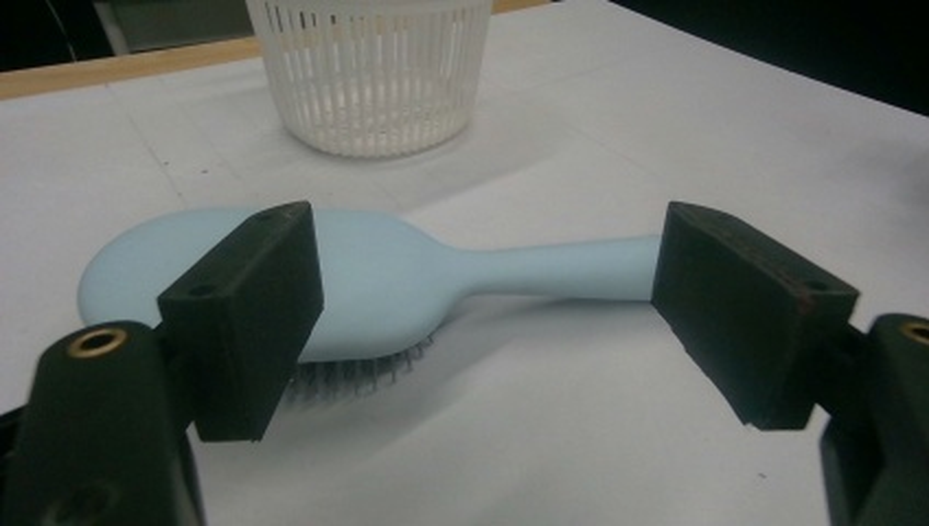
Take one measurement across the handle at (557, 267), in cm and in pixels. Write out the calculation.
Physical size ≈ 2.1 cm
Edges: (557, 246), (557, 296)
Apparent size = 296 - 246 = 50 px
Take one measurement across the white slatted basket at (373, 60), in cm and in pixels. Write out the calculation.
Physical size ≈ 11.8 cm
Edges: (270, 78), (476, 78)
Apparent size = 476 - 270 = 206 px
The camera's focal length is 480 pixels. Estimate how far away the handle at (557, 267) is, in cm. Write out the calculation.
Distance = focal length * physical size / apparent size = 480 * 2.1 / 50 = 20.2 cm
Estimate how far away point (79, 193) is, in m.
0.239
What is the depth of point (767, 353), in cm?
7.7
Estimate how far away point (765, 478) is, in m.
0.165
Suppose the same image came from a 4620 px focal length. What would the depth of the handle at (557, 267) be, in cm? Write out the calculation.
Distance = focal length * physical size / apparent size = 4620 * 2.1 / 50 = 194.0 cm
